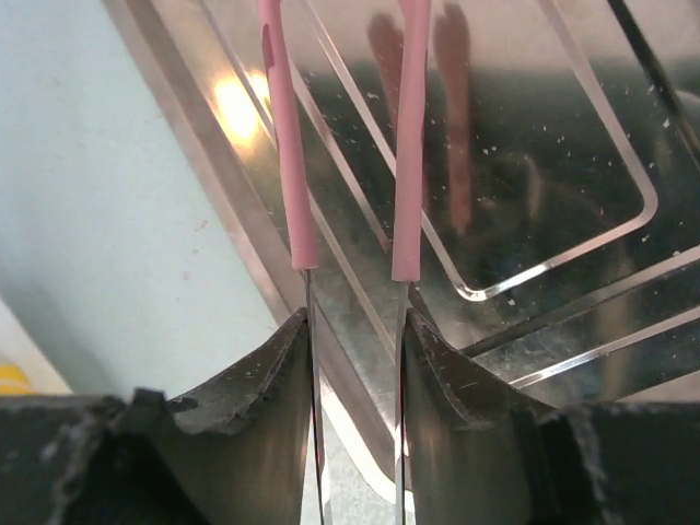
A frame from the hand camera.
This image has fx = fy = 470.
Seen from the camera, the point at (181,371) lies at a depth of 27.1 cm.
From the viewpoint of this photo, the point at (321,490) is 25.5 cm away.
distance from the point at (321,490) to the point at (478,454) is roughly 22.5 cm
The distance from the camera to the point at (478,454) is 5.6 cm.
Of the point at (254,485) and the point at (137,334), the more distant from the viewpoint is the point at (137,334).
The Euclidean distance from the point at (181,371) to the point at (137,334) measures 3.5 cm.
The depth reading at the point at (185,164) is 24.9 cm.
